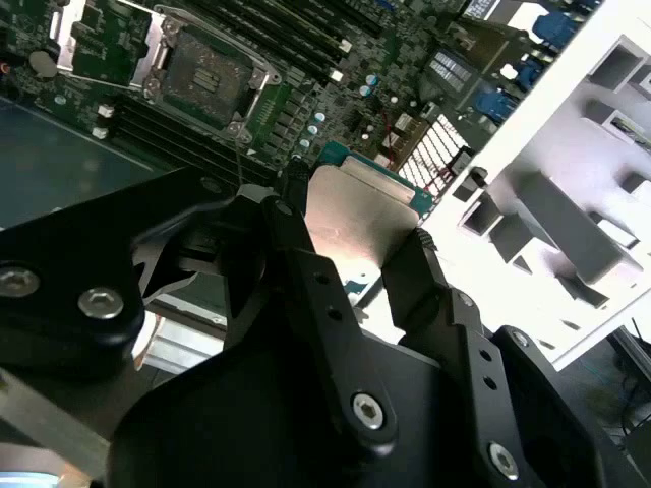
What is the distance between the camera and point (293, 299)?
~8.0 cm.
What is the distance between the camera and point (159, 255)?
~9.1 cm.
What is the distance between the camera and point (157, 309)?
~25.1 cm.
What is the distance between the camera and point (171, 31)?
~29.4 cm.
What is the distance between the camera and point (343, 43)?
~28.5 cm.
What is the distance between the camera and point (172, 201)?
~9.3 cm.
